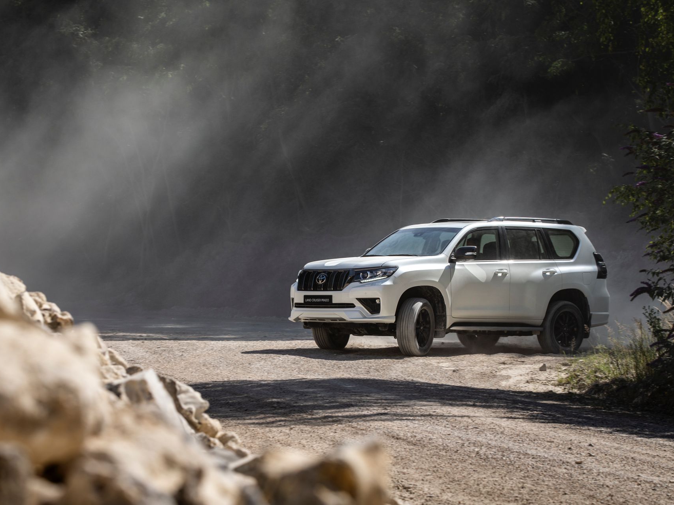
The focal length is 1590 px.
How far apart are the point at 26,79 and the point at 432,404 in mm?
63989

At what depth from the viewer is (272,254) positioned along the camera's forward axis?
73116mm

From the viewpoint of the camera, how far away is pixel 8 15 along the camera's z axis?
7645 centimetres

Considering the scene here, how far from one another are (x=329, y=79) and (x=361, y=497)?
6550 centimetres

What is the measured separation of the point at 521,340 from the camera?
111 feet

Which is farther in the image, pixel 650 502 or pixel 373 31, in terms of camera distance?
pixel 373 31

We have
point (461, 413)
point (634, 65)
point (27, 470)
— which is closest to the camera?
point (27, 470)

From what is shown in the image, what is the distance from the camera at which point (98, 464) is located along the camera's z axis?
3.34 metres

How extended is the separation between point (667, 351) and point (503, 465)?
808 centimetres

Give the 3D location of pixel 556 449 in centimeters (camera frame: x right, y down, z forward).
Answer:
(163, 147, 1180)

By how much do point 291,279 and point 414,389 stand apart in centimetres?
4969

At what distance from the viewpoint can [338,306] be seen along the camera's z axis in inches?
966

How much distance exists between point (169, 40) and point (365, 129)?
1139 centimetres

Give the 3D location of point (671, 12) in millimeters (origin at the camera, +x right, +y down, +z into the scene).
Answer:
(5084, -3652, 24236)

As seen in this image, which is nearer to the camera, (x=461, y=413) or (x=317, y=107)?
(x=461, y=413)

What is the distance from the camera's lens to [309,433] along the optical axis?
39.5 ft

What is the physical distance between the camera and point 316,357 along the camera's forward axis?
23530 mm

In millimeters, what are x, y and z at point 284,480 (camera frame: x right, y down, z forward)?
(-126, 552, 3849)

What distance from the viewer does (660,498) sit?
9.31 meters

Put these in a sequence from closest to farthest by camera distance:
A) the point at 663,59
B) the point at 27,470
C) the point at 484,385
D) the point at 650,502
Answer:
the point at 27,470 → the point at 650,502 → the point at 484,385 → the point at 663,59

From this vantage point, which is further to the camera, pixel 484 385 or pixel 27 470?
pixel 484 385

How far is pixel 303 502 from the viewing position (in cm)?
361

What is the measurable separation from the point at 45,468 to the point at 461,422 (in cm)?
1033
